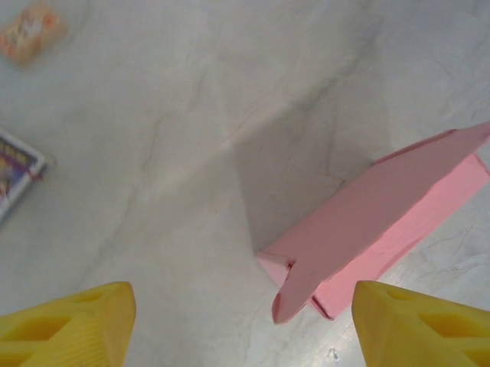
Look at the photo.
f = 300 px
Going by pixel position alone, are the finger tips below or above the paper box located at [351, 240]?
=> below
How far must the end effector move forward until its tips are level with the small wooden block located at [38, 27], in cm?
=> 24.4 cm
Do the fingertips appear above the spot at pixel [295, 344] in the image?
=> yes
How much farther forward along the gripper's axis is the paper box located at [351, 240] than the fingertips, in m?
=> 0.064 m
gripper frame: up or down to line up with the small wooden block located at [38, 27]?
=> up
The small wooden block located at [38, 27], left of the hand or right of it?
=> left
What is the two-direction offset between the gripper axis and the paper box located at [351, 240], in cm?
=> right: 5.9 cm and down: 2.6 cm
